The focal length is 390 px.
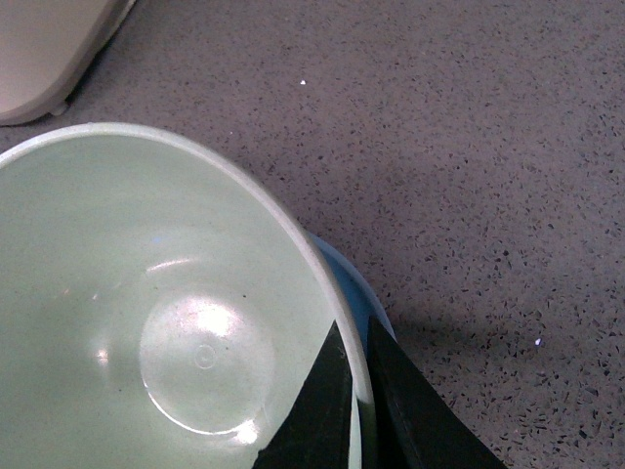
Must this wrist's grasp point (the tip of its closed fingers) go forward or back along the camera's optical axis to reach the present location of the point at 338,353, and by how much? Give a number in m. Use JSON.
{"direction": "back", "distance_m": 0.020}

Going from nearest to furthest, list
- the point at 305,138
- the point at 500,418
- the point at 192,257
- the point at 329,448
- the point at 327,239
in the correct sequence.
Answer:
1. the point at 329,448
2. the point at 192,257
3. the point at 500,418
4. the point at 327,239
5. the point at 305,138

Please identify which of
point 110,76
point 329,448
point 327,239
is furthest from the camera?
point 110,76

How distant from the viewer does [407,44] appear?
23.2 centimetres

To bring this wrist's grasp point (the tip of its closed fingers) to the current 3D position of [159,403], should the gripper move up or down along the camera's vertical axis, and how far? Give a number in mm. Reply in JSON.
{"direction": "down", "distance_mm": 35}

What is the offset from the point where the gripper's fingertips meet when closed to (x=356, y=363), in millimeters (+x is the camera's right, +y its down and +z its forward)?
(1, 2, -23)

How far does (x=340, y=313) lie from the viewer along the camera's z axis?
7.9 cm

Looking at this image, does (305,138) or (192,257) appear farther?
(305,138)

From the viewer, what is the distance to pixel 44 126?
0.25 meters

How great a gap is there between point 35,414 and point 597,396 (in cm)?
20.1

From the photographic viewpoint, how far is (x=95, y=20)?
25.9 centimetres

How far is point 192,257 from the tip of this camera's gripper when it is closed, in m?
0.06

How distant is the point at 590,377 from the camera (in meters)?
0.15

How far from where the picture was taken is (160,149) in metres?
0.08

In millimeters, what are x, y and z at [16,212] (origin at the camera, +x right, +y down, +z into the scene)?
(-79, -7, 103)

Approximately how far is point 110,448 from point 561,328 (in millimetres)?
177

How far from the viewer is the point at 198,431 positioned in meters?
0.13

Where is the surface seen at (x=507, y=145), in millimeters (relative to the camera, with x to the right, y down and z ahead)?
(98, -48, 195)

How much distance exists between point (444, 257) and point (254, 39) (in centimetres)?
18.8

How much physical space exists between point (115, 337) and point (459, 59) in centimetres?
22.3

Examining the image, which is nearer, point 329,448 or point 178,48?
point 329,448

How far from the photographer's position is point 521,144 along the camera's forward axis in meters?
0.19

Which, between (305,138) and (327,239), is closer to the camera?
(327,239)

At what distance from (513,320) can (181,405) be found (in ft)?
0.45

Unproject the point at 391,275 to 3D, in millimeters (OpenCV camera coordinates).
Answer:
(36, 16, 179)

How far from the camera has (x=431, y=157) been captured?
0.655ft

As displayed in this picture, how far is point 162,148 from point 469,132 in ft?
0.55
